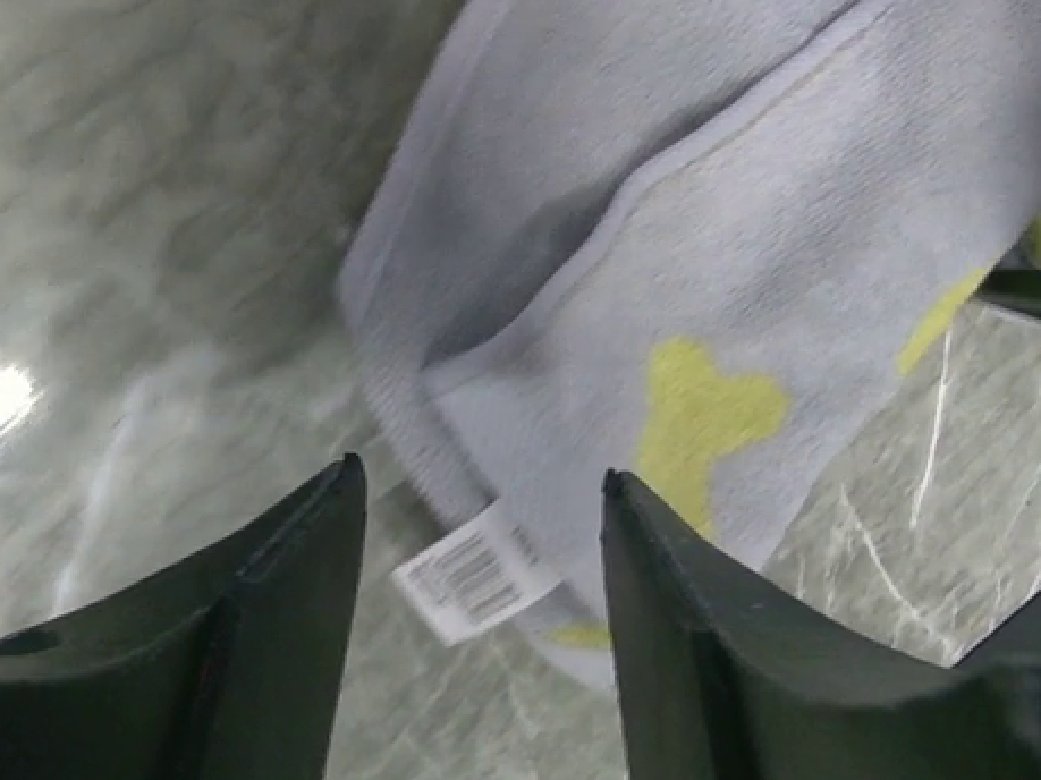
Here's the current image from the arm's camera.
Side to side, the width of the white barcode label is about 2.7 centimetres.
The 3D distance between the towel seen at (663, 250) and the white barcode label seen at (477, 579) comes to 8.2 centimetres.
